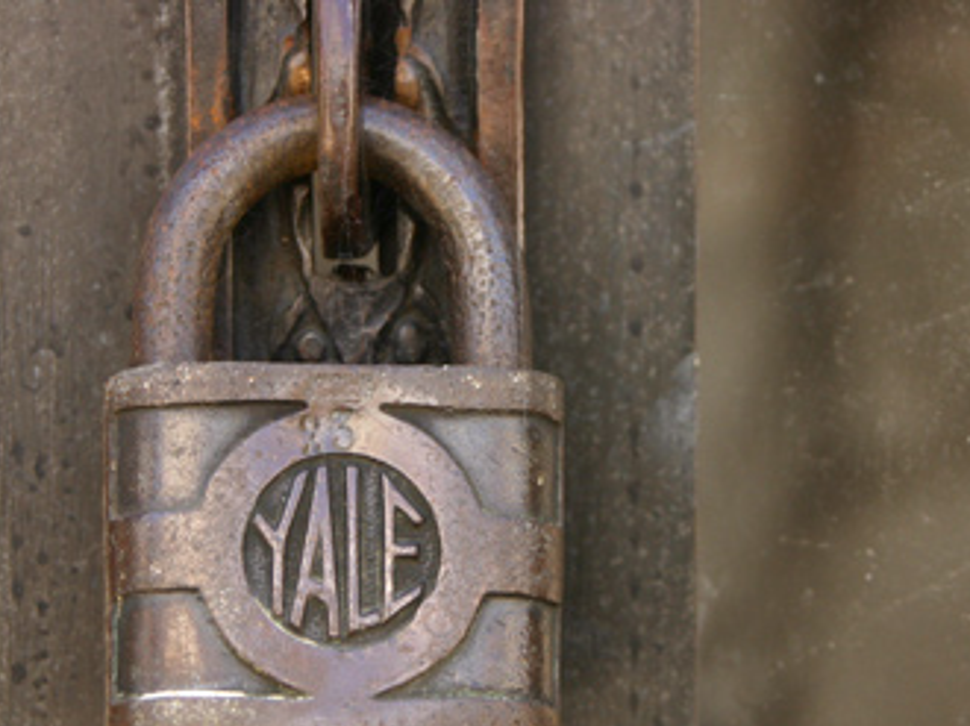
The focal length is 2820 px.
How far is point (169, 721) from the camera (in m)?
0.340
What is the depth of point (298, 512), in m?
0.346
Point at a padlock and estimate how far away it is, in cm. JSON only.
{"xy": [333, 504], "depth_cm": 34.7}
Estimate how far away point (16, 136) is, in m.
0.385
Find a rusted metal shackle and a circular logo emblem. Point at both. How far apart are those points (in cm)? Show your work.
Rusted metal shackle: at (295, 157), depth: about 35.4 cm
Circular logo emblem: at (342, 548), depth: about 34.6 cm
Gap in the image plane: about 4.9 cm
Depth gap = 35.4 - 34.6 = 0.8 cm
Straight-line distance = sqrt(gap in the image plane^2 + depth gap^2) = sqrt(4.9^2 + 0.8^2) = 5.0 cm
